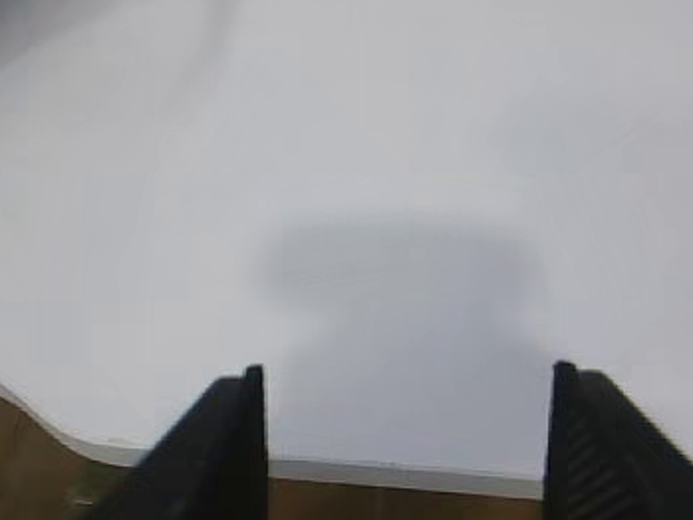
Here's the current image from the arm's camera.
The spot at pixel (x=688, y=443) has a depth from the camera of 33.2 centimeters.
Looking at the spot at pixel (x=72, y=217) and the spot at pixel (x=201, y=419), the camera sits closer to the spot at pixel (x=201, y=419).
The vector from the spot at pixel (x=257, y=231) to the spot at pixel (x=330, y=397) has a length of 7.9 centimeters.
Looking at the spot at pixel (x=330, y=397) and the spot at pixel (x=616, y=114), what sits nearer the lens is the spot at pixel (x=330, y=397).
The z-distance from the camera to the spot at pixel (x=672, y=316) is 35.9 centimeters.
The spot at pixel (x=257, y=231) sits 38.8 centimeters from the camera.
